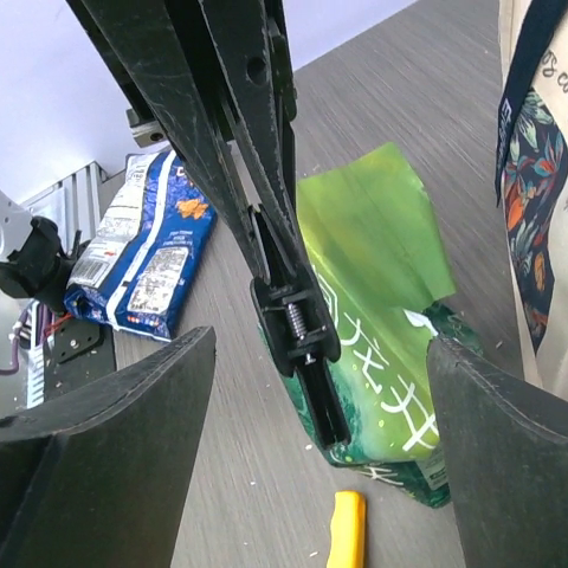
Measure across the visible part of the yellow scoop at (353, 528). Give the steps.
Real size: about 2.9 cm
Opposite edges: (330, 528), (367, 528)
Apparent size = 367 - 330 = 37 px
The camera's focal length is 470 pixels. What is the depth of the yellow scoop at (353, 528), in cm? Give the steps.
Depth = focal length * real size / apparent size = 470 * 2.9 / 37 = 36.8 cm
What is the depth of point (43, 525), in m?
0.062
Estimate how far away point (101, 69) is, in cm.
73.6
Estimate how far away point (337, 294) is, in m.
0.277
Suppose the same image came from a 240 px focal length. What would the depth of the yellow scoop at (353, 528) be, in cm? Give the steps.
Depth = focal length * real size / apparent size = 240 * 2.9 / 37 = 18.8 cm
